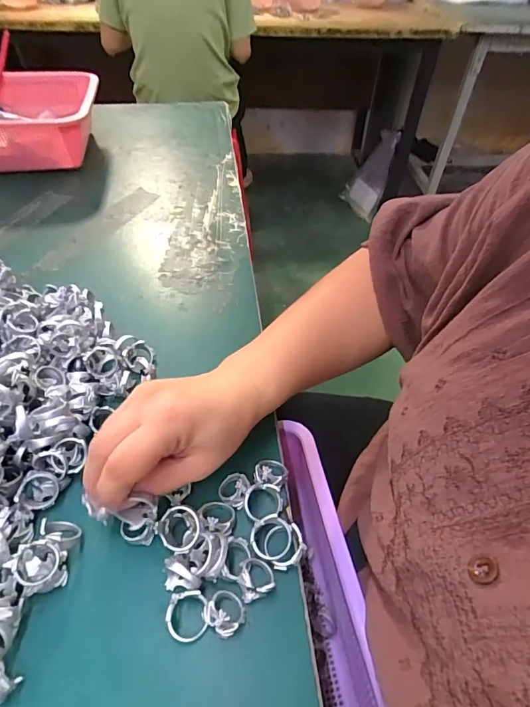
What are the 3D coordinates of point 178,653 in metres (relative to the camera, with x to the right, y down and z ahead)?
(-0.048, 0.168, 0.235)

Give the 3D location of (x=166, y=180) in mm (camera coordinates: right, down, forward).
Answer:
(-143, -250, 607)

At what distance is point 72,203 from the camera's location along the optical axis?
576 millimetres

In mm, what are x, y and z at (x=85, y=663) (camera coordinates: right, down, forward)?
(-99, 170, 231)

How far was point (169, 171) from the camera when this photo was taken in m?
0.626

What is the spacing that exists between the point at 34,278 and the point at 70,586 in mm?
330

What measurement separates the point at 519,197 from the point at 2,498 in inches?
14.19

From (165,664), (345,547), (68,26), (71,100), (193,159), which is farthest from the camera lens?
(68,26)

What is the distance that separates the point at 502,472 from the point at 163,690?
20.6cm

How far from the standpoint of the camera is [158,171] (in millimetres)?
622

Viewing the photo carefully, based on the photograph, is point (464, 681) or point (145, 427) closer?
point (464, 681)

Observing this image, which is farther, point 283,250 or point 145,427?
point 283,250

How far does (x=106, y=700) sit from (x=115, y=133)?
2.525ft

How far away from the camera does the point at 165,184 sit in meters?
0.601

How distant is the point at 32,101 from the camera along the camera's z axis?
2.386ft

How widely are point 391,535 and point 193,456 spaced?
4.98 inches

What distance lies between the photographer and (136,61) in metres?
1.101

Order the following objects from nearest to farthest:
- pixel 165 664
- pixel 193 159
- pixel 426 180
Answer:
pixel 165 664
pixel 193 159
pixel 426 180

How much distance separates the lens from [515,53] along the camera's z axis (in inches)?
59.67

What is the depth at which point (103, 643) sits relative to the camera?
0.237 m

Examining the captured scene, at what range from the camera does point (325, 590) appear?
1.286 feet

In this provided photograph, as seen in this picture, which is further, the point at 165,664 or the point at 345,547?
the point at 345,547

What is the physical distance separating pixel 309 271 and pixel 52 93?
979mm
